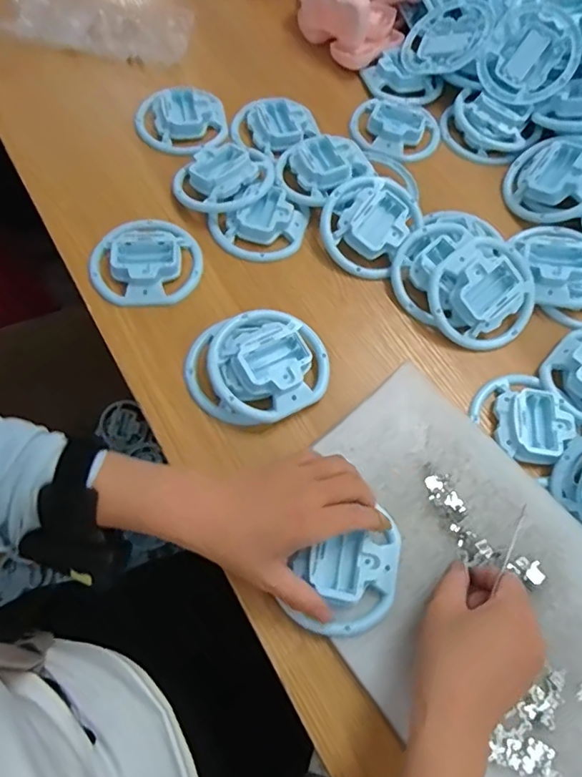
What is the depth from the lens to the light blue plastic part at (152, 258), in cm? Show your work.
Opposite edges: (88, 263), (203, 263)
Actual size parallel to the image plane ~ 11.1 cm
Size in the image = 203 - 88 = 115 px
Focal length ~ 520 px
Depth = focal length * actual size / size in the image = 520 * 11.1 / 115 = 50.2 cm
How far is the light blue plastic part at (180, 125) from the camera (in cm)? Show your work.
Opposite edges: (133, 121), (227, 121)
Actual size parallel to the image plane ~ 10.5 cm
Size in the image = 227 - 133 = 94 px
Depth = focal length * actual size / size in the image = 520 * 10.5 / 94 = 58.1 cm
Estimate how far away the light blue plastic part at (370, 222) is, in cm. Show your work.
Opposite edges: (395, 180), (342, 270)
Actual size parallel to the image plane ~ 10.5 cm
Size in the image = sqrt((395 - 342)**2 + (270 - 180)**2) = 104 px
Depth = focal length * actual size / size in the image = 520 * 10.5 / 104 = 52.5 cm
